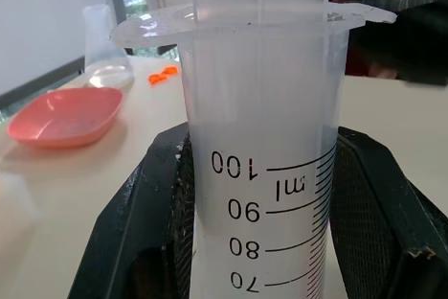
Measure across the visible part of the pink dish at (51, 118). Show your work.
Physical span ≈ 15.5 cm
Endpoints: (12, 118), (115, 118)
Span in the image = 115 - 12 = 103 px
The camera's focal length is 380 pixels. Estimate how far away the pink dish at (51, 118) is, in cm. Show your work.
Depth = focal length * physical span / span in the image = 380 * 15.5 / 103 = 57.2 cm
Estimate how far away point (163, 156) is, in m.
0.077
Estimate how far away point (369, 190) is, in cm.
6.7
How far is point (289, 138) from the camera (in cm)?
7.3
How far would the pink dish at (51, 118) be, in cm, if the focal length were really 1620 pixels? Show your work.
Depth = focal length * physical span / span in the image = 1620 * 15.5 / 103 = 243.8 cm
